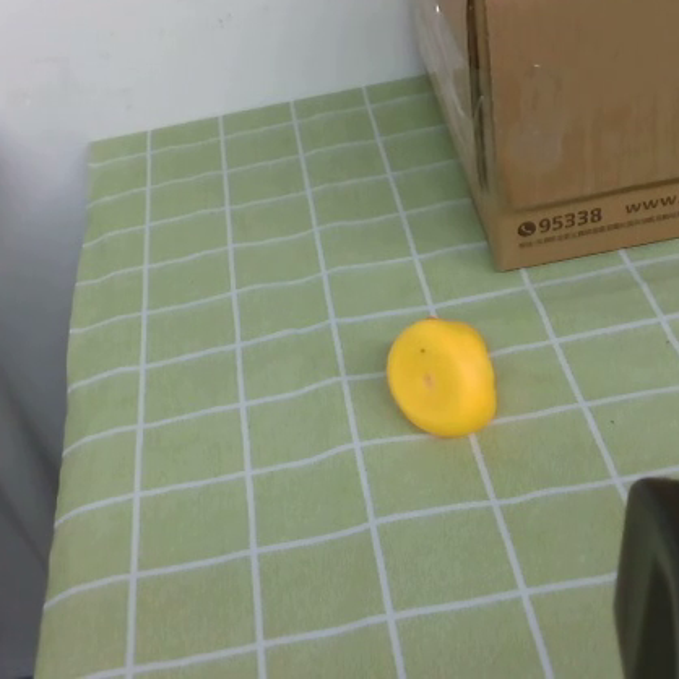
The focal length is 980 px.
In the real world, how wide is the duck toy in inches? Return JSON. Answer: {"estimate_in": 1.9}
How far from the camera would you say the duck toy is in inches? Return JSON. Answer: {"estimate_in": 16.2}
